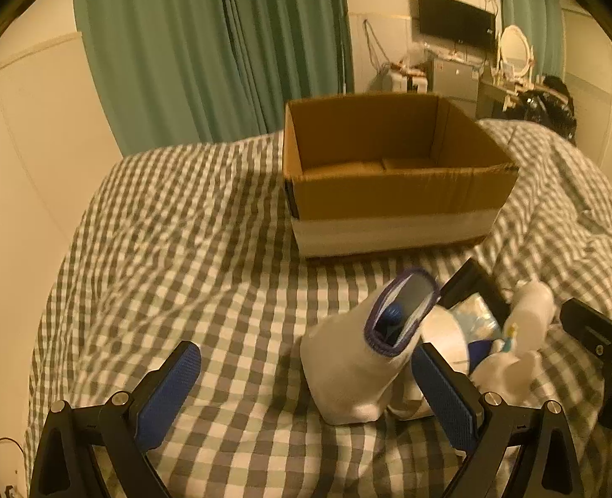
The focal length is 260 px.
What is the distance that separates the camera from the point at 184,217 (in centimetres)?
32.6

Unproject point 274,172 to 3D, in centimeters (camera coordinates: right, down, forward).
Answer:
(-4.7, -11.6, 37.6)

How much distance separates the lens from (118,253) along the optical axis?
264mm

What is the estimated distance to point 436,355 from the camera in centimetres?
8.6

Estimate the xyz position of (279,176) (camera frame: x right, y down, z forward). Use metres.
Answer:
(-0.039, -0.106, 0.368)

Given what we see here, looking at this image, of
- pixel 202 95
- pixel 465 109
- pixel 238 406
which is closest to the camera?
pixel 238 406

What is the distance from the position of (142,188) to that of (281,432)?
0.389 metres

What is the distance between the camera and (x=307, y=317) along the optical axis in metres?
0.214

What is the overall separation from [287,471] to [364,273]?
19.0cm

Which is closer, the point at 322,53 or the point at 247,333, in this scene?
the point at 247,333

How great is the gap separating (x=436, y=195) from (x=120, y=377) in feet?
0.886

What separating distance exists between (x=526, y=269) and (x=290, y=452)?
27.0 centimetres

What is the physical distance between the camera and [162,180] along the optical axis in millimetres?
360

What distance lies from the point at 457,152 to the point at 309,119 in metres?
0.200

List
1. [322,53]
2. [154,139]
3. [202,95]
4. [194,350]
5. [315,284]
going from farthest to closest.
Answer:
1. [322,53]
2. [202,95]
3. [154,139]
4. [315,284]
5. [194,350]

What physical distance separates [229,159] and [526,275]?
18.83 inches

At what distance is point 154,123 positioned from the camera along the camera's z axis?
0.869 m

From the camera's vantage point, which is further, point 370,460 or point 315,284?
point 315,284

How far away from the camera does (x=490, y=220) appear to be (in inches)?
8.55

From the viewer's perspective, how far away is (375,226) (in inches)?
8.55

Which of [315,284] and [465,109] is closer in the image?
[315,284]

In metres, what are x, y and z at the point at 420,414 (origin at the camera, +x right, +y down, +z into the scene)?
(0.069, 0.096, 0.118)

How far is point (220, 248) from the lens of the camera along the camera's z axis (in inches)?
10.68
